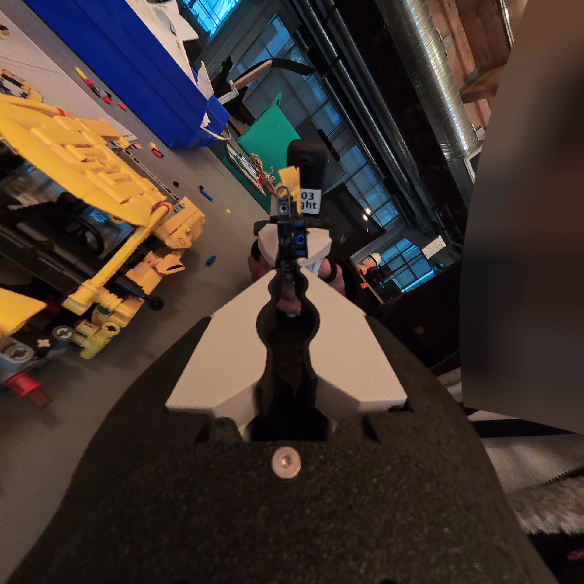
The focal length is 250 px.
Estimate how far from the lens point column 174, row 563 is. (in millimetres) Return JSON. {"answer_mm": 38}
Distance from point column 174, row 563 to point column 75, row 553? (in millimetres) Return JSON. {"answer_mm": 16}
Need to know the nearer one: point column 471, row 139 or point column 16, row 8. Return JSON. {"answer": "point column 16, row 8"}
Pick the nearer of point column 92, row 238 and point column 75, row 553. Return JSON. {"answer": "point column 75, row 553"}
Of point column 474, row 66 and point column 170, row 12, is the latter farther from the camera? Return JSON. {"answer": false}
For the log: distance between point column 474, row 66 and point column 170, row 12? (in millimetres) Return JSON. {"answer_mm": 4454}
